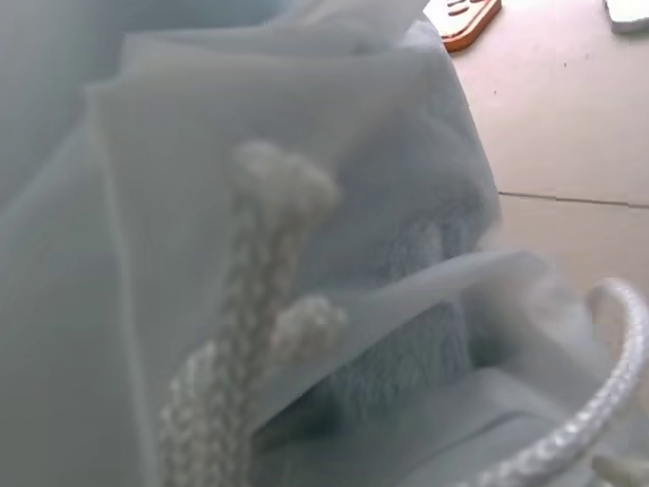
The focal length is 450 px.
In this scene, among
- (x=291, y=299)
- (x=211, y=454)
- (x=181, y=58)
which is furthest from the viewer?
(x=181, y=58)

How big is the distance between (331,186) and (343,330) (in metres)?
0.038

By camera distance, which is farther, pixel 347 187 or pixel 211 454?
pixel 347 187

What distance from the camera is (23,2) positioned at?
0.140 meters

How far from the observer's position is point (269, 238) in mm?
65

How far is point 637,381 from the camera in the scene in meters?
0.133

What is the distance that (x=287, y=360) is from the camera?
84 mm

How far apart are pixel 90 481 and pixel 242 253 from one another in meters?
0.078

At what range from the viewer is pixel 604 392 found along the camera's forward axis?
146mm

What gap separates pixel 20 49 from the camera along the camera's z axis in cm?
13.4

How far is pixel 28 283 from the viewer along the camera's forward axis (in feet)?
0.430

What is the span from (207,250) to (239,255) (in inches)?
1.23

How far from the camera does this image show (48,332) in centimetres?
12.1

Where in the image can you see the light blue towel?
(412,356)

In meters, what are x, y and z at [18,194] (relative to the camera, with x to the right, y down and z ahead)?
(-0.082, -0.013, 0.119)

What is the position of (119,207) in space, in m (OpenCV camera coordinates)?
(-0.049, -0.008, 0.106)

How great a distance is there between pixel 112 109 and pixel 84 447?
79 mm

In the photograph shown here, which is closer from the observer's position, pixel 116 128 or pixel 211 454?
pixel 211 454
